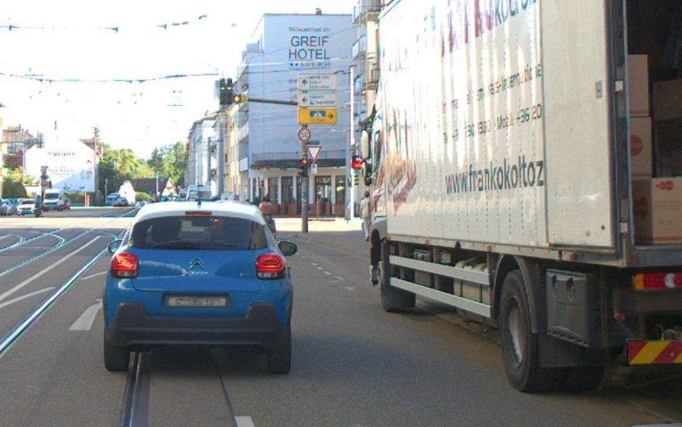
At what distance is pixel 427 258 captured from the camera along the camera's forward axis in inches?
609

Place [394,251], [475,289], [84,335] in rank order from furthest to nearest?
[394,251] → [84,335] → [475,289]

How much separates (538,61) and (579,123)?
135cm

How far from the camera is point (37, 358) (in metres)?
12.4

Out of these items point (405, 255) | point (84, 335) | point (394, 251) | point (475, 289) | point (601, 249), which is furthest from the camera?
point (394, 251)

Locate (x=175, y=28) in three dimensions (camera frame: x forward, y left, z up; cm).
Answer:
(3234, 421, 448)

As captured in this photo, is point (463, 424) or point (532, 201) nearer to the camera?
point (463, 424)

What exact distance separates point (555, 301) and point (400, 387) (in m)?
1.65

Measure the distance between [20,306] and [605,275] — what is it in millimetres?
11107

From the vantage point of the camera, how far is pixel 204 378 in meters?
11.2

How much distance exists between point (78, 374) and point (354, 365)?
276 centimetres

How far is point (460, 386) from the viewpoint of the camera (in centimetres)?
1128

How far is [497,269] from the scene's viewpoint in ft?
39.5

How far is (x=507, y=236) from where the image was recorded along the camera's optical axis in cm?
1132

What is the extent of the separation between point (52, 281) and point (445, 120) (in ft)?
39.3

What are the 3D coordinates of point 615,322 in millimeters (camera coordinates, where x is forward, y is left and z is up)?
(9323, -1930, -729)

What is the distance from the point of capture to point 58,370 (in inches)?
450

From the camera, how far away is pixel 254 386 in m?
10.8

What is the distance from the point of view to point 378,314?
18135mm

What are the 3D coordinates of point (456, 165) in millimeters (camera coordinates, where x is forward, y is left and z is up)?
(13280, -1163, 465)

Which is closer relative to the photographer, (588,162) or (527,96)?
(588,162)

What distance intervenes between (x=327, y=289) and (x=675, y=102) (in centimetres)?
1236

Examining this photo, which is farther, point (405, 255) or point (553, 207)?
point (405, 255)
